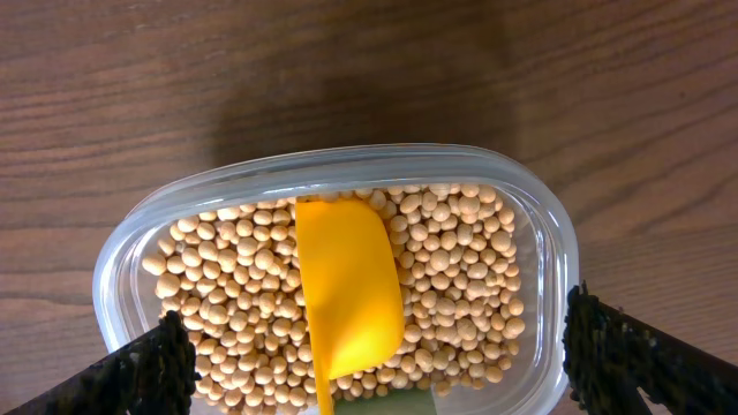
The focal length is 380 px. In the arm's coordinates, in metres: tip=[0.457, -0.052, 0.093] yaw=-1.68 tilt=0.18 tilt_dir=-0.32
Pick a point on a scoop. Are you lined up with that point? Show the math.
Scoop: pixel (347, 261)
Spot straight below the gripper: (361, 278)
Offset right in the picture ≈ -0.005 m
Offset up in the picture ≈ 0.007 m
Picture right, in the arm's axes = (cos(yaw), sin(yaw)) = (cos(-1.68), sin(-1.68)) = (-0.109, -0.994)
Picture up, in the arm's axes = (-sin(yaw), cos(yaw)) = (0.994, -0.109)
Move = offset right × picture right + offset up × picture up = -0.005 × (-0.109, -0.994) + 0.007 × (0.994, -0.109) = (0.008, 0.004) m
Goal = tip + move = (0.457, -0.052) + (0.008, 0.004) = (0.465, -0.048) m
Distance to move = √(0.008² + 0.004²) = 0.009 m
Lined up (within 0.02 m)? 0.009 < 0.02, so yes
